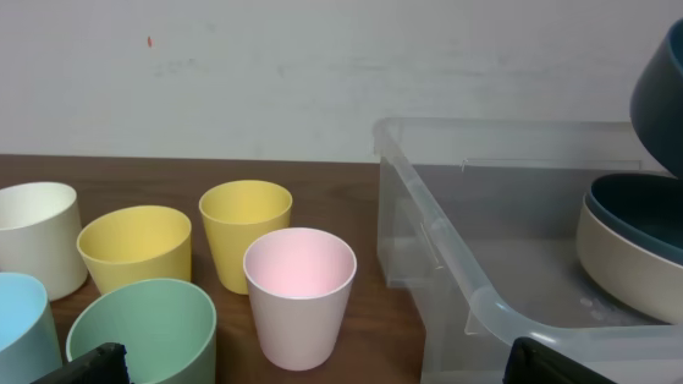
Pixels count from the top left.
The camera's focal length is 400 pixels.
<question>Does the right side of the frame lie nearer to the dark blue bowl seen at x=642, y=203 than the left side does?</question>
<answer>yes</answer>
<question>Listing them left to right as the camera sees them, which should I name first, the pink cup seen at x=299, y=258 or the mint cup seen at x=155, y=317?</question>
<answer>the mint cup</answer>
<question>If the left and right halves of the photo were swapped, would the mint cup seen at x=155, y=317 end up in the left half?</question>
<answer>no</answer>
